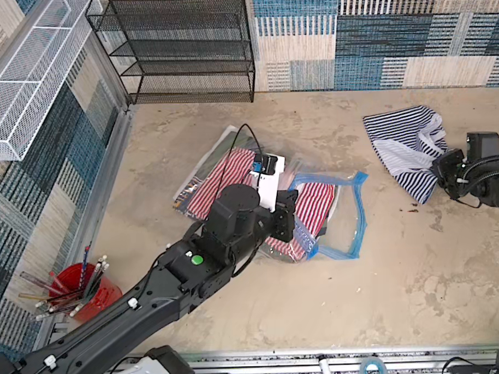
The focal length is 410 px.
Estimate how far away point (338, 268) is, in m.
0.897
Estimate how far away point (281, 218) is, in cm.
67.7
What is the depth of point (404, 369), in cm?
78.5
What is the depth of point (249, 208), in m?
0.575
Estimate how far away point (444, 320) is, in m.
0.833
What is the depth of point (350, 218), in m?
0.936
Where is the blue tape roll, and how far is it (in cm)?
(373, 372), 78.4 cm
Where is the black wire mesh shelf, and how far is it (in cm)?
(161, 35), 110.2 cm
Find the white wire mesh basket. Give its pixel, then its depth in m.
(5, 124), 0.717 m
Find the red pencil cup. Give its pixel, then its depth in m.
(82, 291), 0.801 m
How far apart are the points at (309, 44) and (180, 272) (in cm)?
75.1
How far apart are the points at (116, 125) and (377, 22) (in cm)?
80.7
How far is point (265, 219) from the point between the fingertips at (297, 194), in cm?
12.4
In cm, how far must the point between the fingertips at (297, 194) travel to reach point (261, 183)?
12.9
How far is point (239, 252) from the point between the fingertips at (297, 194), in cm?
19.5
